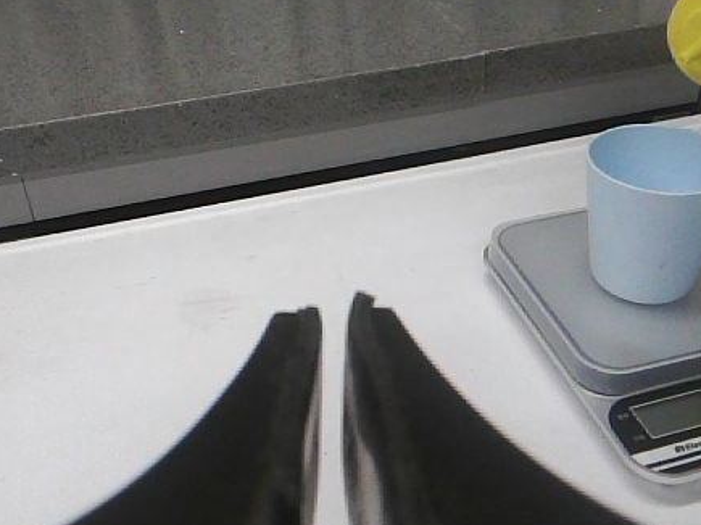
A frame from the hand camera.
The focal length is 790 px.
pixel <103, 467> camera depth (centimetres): 44
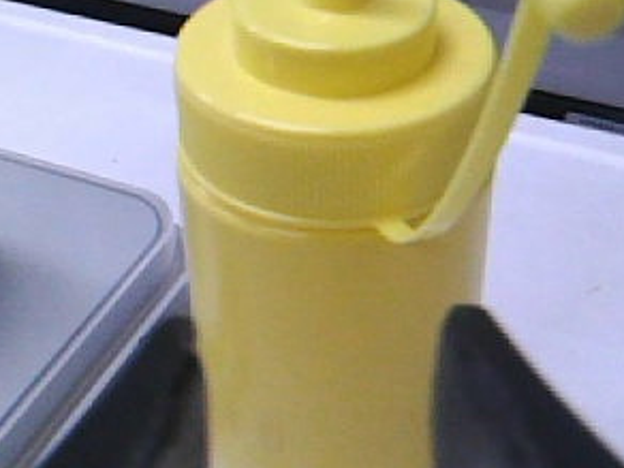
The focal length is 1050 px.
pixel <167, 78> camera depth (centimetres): 50
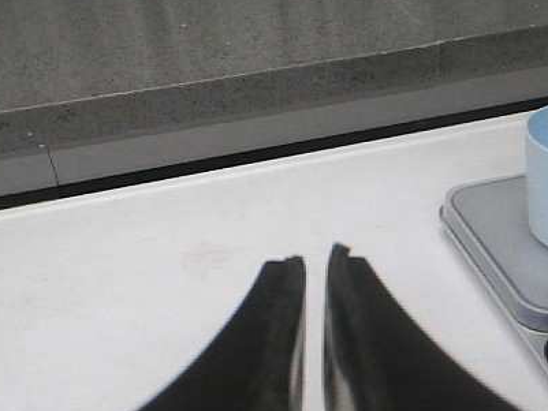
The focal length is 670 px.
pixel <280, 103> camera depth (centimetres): 63
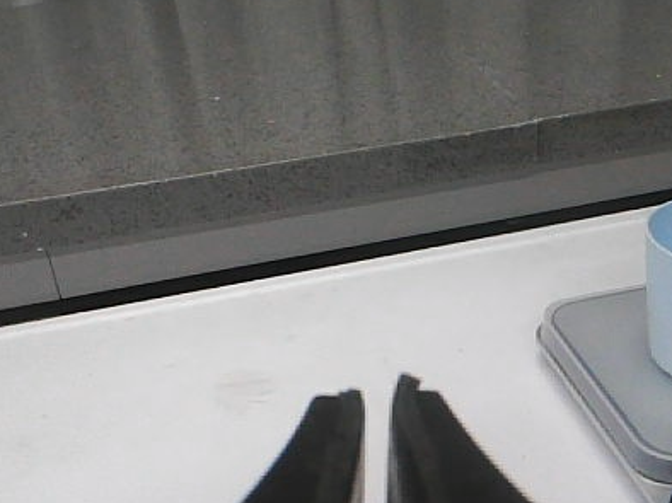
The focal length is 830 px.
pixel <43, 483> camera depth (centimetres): 48
